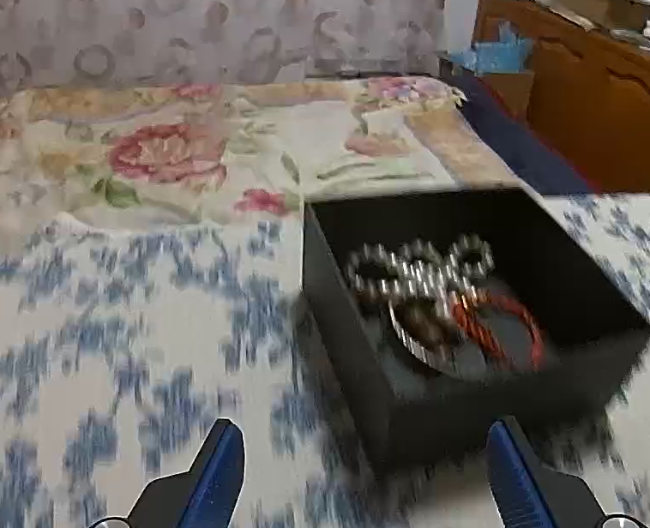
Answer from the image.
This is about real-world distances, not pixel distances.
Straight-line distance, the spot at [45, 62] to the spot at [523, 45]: 1800 millimeters.
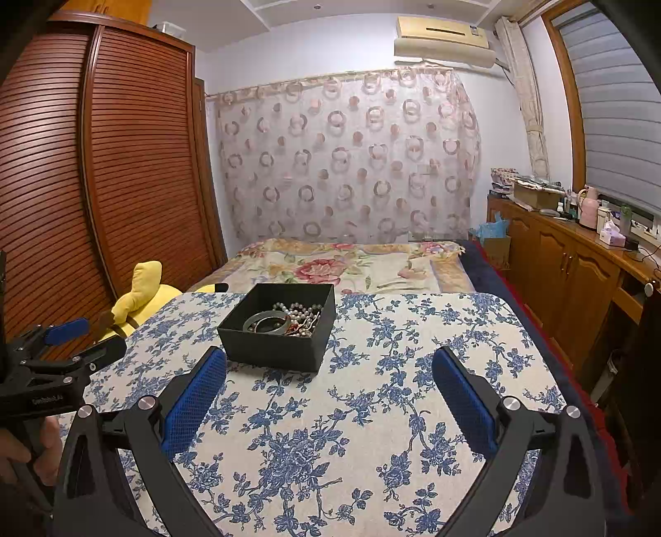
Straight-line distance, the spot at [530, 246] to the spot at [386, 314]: 1529 millimeters.
